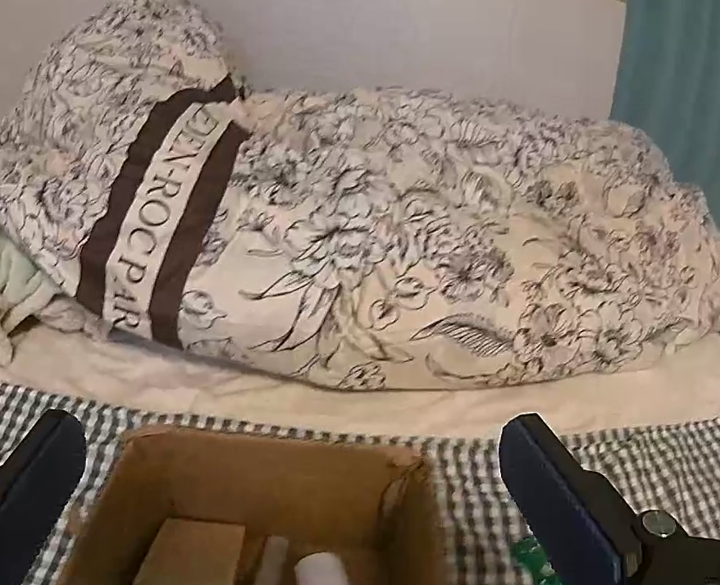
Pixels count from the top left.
The spot at pixel (321, 20) has a depth from the camera of 108 cm.
The spot at pixel (253, 97) has a depth from the camera of 90 cm.
The spot at pixel (235, 446) has a depth from the camera of 35 cm.
The spot at pixel (621, 238) has a depth from the camera of 70 cm.
The spot at pixel (481, 445) has a depth from the camera of 55 cm.
The spot at pixel (186, 131) has a depth from the camera of 57 cm.
The spot at pixel (15, 555) is at a depth of 6 cm.
